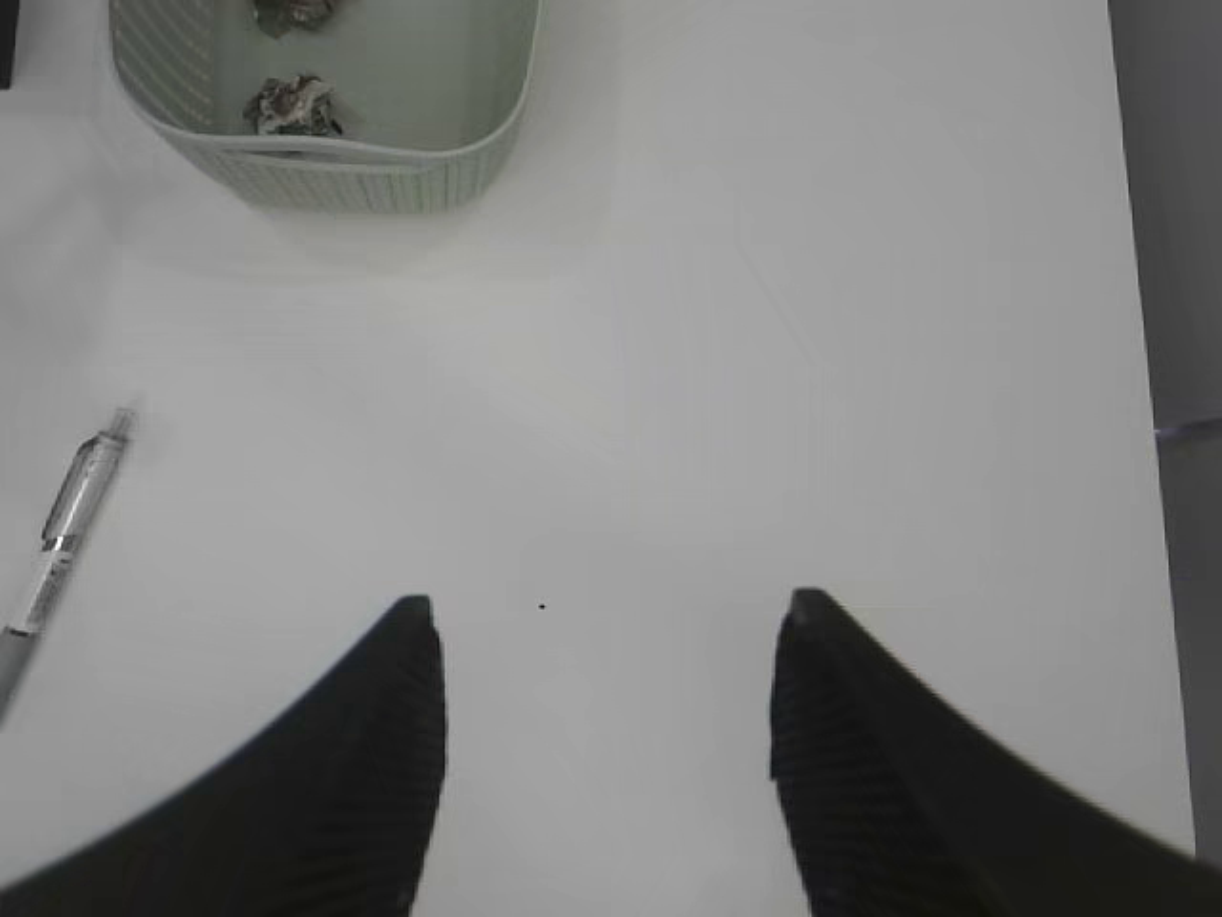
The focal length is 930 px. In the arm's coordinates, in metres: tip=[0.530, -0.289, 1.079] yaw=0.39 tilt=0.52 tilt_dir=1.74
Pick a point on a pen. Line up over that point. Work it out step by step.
Pen: at (96, 463)
Where the gripper would land: (511, 532)
Gap right in the image ≈ -0.173 m
Gap up in the image ≈ 0.032 m
Image right, in the arm's axes = (cos(yaw), sin(yaw)) = (cos(0.39), sin(0.39)) = (0.925, 0.380)
Image up, in the arm's axes = (-sin(yaw), cos(yaw)) = (-0.380, 0.925)
Move = gap right × image right + gap up × image up = -0.173 × (0.925, 0.380) + 0.032 × (-0.380, 0.925) = (-0.172, -0.036) m
Goal = tip + move = (0.530, -0.289) + (-0.172, -0.036) = (0.358, -0.325) m
Distance to move = √((-0.172)² + (-0.036)²) = 0.176 m
Lined up before the move (within 0.02 m)? 0.176 ≥ 0.02, so no
